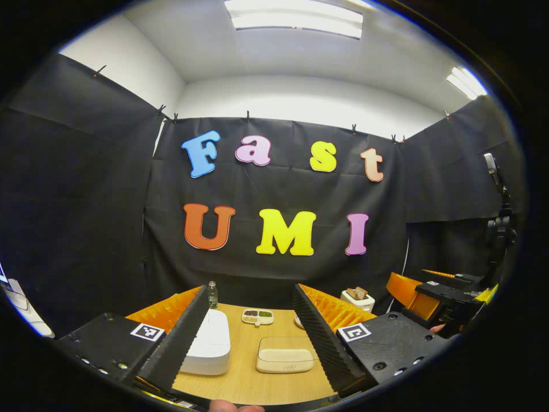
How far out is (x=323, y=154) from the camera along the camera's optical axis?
43.60 inches

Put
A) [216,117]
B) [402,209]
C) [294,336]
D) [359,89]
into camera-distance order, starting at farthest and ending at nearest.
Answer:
1. [359,89]
2. [216,117]
3. [402,209]
4. [294,336]

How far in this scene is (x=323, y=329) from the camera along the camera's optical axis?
7.4 cm

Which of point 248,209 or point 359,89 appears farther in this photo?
point 359,89

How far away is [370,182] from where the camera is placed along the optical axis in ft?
3.482

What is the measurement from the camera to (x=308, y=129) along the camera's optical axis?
112.0cm

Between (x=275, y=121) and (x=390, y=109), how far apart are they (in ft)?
4.278

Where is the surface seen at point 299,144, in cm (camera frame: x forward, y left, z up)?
(109.8, -16.4, 44.3)

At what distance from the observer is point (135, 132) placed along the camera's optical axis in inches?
30.46

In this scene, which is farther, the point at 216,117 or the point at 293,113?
the point at 293,113

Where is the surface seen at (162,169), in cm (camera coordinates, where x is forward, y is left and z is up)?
(99.4, 71.2, 27.5)

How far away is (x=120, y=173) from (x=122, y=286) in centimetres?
72.4

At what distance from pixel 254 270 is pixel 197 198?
0.586 m

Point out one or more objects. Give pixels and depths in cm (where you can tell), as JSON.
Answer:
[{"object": "phone mount", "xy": [502, 219]}, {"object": "bottle", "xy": [213, 294], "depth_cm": 68.5}, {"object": "white rice cooker", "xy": [206, 344]}, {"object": "toaster", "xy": [357, 298], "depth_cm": 67.0}]

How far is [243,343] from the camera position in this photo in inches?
19.61

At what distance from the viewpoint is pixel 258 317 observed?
0.711 m

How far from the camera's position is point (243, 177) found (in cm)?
105.8

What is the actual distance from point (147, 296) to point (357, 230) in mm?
1408
